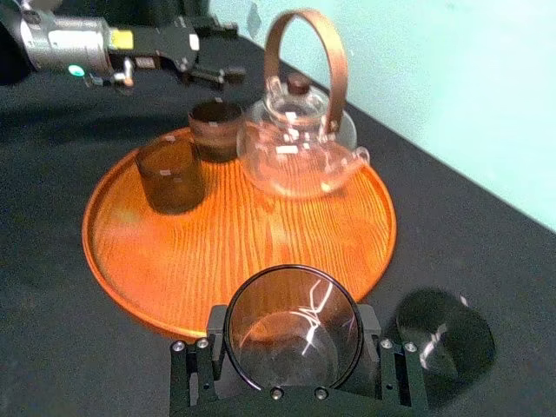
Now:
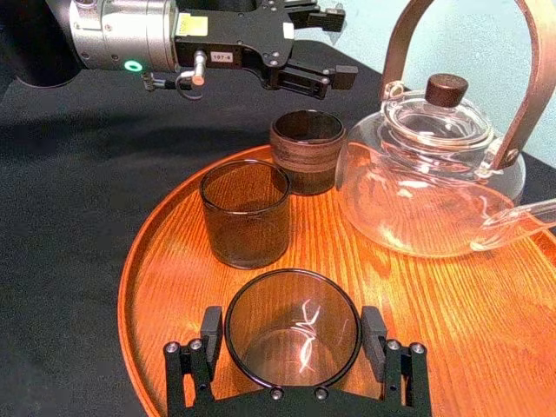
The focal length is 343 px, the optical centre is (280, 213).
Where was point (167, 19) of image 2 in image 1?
[100, 35]
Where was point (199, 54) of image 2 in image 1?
[127, 61]
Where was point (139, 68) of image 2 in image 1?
[81, 73]
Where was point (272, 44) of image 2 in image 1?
[181, 53]
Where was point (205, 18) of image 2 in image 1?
[130, 33]
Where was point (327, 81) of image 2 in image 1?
[222, 80]
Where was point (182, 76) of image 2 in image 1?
[115, 77]
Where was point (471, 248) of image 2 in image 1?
[323, 189]
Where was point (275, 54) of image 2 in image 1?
[184, 61]
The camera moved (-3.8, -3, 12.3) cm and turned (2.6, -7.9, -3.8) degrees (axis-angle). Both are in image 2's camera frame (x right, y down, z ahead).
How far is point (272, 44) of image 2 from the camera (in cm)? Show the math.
Match in image 1: (181, 53)
Lens distortion: small
Corrected for the turn = (181, 53) rotated by (-2.6, 7.9, 3.8) degrees = (242, 71)
Parallax in x = 242 - 272 = -30 px
Pixels from centre = 242 - 280 = -38 px
Depth = (focal length * move right - pixels from centre * move ahead) / parallax = (343 * (-3.8) - (-38) * 12.3) / (-30) = (-1303.4 - (-467.4)) / (-30) = -836 / (-30) = 27.9 cm
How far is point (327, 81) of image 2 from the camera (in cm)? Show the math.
Match in image 1: (222, 80)
Lens distortion: small
Corrected for the turn = (222, 80) rotated by (-2.6, 7.9, 3.8) degrees = (278, 97)
Parallax in x = 278 - 327 = -49 px
Pixels from centre = 278 - 280 = -2 px
Depth = (focal length * move right - pixels from centre * move ahead) / parallax = (343 * (-3.8) - (-2) * 12.3) / (-49) = (-1303.4 - (-24.6)) / (-49) = -1278.8 / (-49) = 26.1 cm
